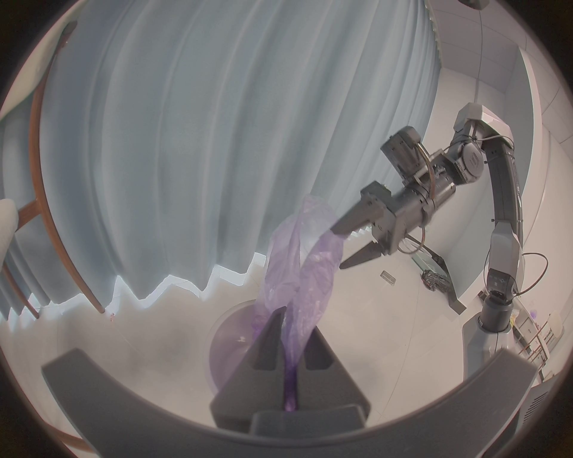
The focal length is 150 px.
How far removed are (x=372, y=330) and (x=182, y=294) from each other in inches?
30.93

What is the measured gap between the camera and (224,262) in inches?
23.01

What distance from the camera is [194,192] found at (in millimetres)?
319

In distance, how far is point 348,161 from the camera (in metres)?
0.653

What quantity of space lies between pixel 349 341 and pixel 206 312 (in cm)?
53.5

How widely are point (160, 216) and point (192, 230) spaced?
4.61 inches

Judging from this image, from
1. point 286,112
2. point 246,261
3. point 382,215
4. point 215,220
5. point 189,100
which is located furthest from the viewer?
point 246,261

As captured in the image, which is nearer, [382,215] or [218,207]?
[382,215]

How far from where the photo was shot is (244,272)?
0.603 metres

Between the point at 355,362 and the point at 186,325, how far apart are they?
58.4cm

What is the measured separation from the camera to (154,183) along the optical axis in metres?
0.307

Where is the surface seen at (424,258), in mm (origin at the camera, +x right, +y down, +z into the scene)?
(1524, 322, 1343)

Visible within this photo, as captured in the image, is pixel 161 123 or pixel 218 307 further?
pixel 218 307

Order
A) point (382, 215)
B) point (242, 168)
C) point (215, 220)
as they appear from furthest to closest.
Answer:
1. point (215, 220)
2. point (242, 168)
3. point (382, 215)

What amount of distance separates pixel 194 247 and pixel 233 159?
27.3 cm

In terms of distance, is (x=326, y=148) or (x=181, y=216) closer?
(x=181, y=216)

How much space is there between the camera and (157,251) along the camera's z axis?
38.9cm

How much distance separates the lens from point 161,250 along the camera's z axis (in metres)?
0.404

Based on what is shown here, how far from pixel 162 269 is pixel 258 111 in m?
0.576

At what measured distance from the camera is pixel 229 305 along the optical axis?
1.627ft

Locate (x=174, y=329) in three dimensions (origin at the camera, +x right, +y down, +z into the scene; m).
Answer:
(-0.339, 0.302, 0.351)

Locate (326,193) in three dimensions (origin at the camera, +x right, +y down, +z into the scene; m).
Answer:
(0.193, -0.174, 0.717)

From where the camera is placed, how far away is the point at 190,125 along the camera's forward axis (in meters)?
0.252
